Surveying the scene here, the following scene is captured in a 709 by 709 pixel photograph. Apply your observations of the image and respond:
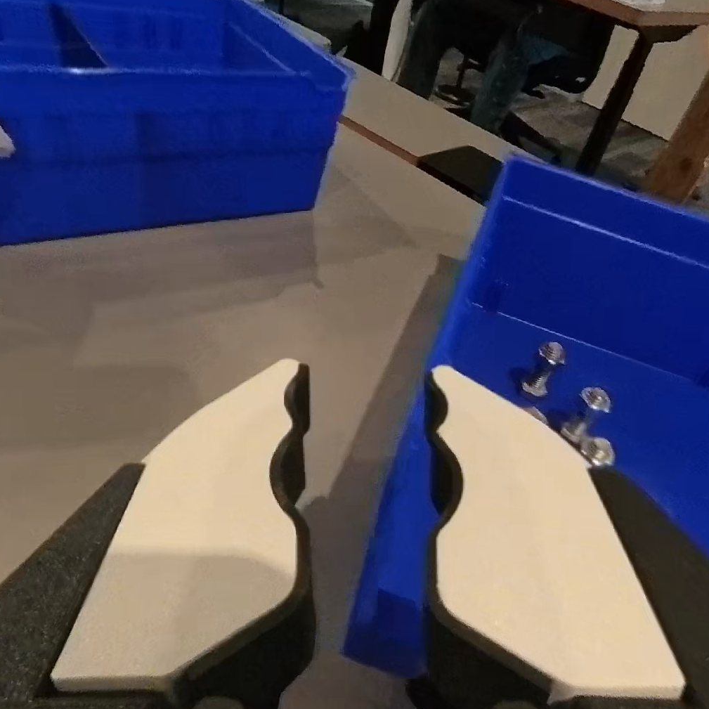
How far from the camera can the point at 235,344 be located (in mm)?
331

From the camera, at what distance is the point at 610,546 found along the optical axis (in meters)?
0.07

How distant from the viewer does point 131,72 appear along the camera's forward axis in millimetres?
331

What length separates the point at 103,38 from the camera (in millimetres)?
493

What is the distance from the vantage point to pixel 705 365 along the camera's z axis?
1.255 ft

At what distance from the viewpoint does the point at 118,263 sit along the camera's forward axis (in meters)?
0.37

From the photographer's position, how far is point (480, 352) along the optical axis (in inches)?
14.55
